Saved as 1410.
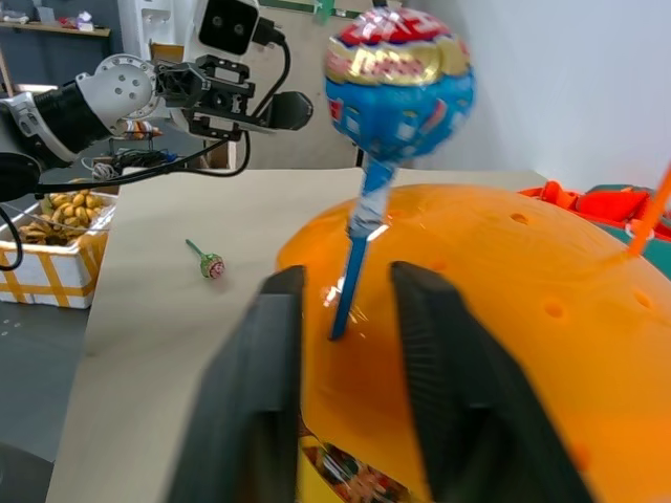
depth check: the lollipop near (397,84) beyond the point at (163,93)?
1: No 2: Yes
1

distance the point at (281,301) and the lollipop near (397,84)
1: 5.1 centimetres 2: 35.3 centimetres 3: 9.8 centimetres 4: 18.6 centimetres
1

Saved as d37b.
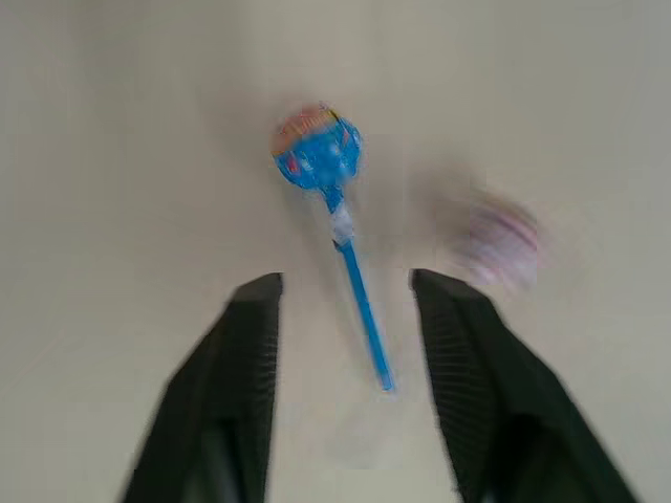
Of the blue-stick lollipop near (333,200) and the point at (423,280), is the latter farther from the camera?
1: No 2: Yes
1

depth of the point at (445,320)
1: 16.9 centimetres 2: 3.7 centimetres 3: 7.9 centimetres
3

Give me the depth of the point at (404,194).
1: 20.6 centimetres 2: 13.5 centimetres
2

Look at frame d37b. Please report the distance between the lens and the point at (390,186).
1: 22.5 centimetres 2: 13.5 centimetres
2

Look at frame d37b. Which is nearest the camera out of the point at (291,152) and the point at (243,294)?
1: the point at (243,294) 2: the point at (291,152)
1

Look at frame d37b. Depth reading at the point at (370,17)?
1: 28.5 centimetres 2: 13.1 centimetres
2

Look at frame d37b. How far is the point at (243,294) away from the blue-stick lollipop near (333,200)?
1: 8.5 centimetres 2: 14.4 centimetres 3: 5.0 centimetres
3

